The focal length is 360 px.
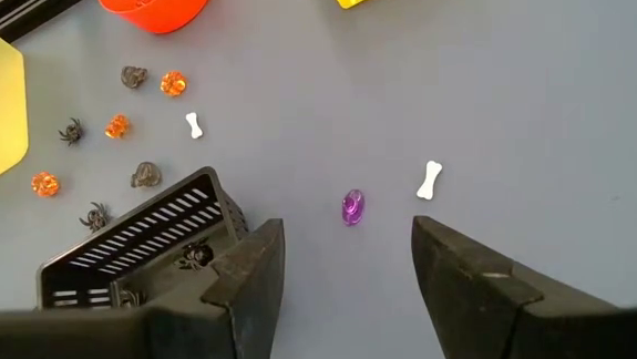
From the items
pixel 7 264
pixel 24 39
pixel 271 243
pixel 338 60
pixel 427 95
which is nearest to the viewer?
pixel 271 243

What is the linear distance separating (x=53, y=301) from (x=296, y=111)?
22.1cm

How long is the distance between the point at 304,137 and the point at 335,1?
128mm

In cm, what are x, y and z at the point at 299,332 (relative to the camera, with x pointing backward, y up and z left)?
(-23.4, -9.9, 1.2)

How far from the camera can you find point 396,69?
271 mm

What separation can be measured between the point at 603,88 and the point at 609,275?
112 mm

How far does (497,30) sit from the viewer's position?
0.255 meters

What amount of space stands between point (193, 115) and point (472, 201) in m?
0.234

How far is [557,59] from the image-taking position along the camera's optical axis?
0.235 m

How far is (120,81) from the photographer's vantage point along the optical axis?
0.371 metres

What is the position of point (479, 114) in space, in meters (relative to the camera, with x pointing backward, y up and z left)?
(-0.240, 0.043, -0.106)

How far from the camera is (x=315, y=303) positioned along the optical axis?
236 mm

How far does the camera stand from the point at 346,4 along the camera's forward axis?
0.297 metres

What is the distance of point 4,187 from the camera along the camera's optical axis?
381mm

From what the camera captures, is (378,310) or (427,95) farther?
(427,95)

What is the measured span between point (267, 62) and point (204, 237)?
157 millimetres

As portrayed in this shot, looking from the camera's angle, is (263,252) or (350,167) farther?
(350,167)

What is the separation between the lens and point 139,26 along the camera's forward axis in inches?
13.90

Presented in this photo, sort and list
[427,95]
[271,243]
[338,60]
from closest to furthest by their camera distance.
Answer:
1. [271,243]
2. [427,95]
3. [338,60]

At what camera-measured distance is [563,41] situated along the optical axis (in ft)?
0.779

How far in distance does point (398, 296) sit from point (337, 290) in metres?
0.039

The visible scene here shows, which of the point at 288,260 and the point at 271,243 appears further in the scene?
the point at 288,260

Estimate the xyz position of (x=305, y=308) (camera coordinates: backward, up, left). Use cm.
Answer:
(-23.7, -8.5, 0.9)
